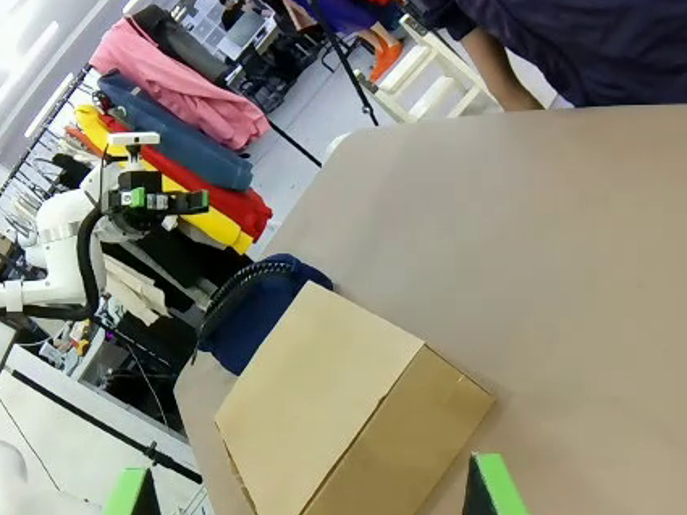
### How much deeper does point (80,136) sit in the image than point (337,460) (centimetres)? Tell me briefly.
I'd say 145.9 centimeters.

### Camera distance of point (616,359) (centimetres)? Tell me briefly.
35.9 centimeters, roughly.

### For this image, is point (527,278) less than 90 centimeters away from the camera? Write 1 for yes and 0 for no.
1

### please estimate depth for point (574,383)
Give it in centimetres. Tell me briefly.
Roughly 37.6 centimeters.

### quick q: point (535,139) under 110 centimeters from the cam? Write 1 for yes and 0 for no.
1

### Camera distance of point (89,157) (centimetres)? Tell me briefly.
That's 185.1 centimeters.

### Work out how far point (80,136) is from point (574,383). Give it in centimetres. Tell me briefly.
Looks like 187.6 centimeters.

